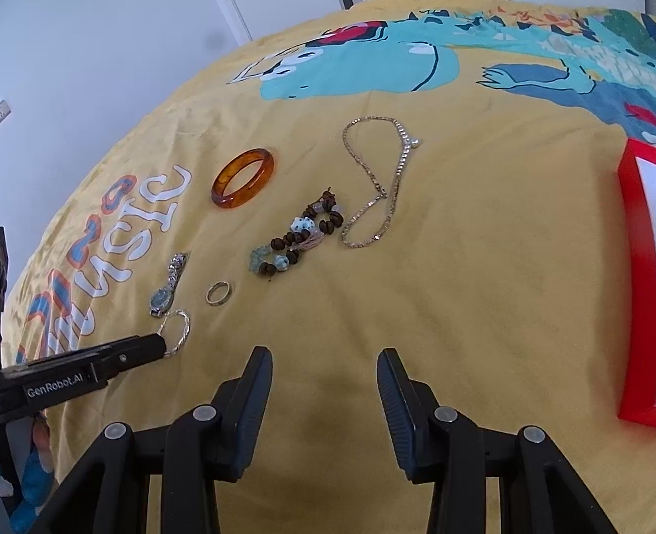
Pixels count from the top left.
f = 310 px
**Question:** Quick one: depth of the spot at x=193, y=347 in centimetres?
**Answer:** The spot at x=193, y=347 appears at a camera distance of 19.2 cm.

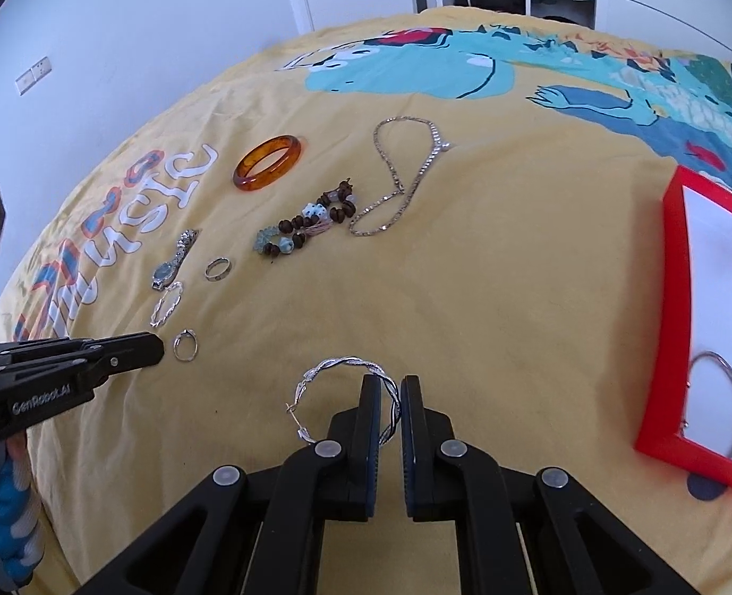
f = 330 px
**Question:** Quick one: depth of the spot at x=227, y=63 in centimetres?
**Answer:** The spot at x=227, y=63 appears at a camera distance of 142.9 cm.

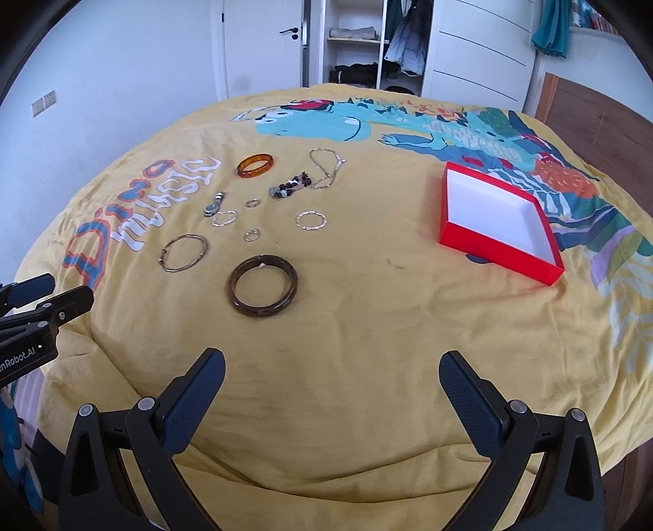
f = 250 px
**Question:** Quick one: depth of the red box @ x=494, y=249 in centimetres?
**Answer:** The red box @ x=494, y=249 appears at a camera distance of 27.7 cm.

